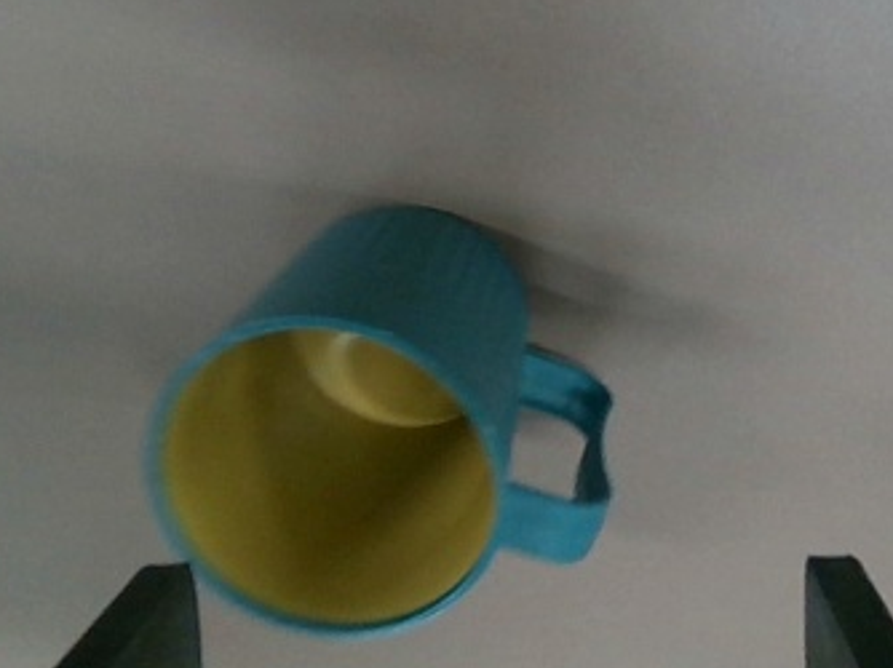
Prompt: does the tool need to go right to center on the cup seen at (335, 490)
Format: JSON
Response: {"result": false}

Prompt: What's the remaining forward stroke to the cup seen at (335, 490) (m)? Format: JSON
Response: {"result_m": 0.127}

